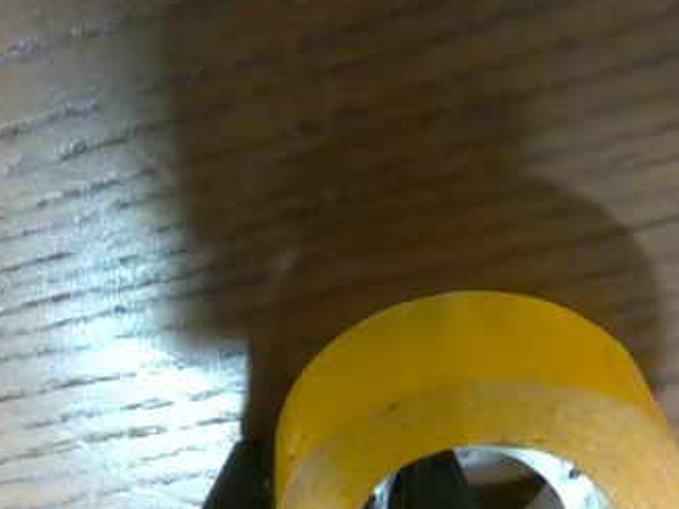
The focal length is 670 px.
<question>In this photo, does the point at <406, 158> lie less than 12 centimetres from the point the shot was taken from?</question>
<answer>yes</answer>
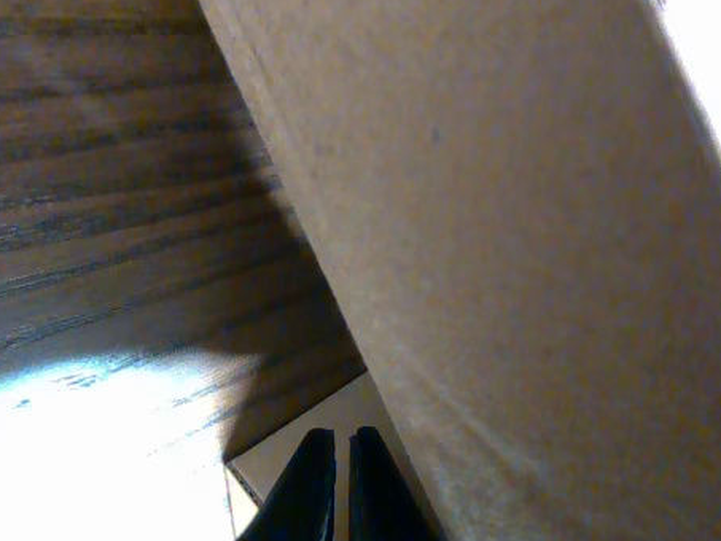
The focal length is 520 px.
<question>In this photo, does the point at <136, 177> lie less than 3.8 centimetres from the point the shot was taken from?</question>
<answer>no</answer>
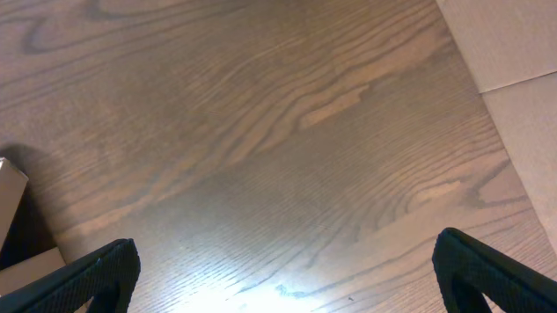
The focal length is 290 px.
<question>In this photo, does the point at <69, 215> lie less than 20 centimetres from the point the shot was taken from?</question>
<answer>no</answer>
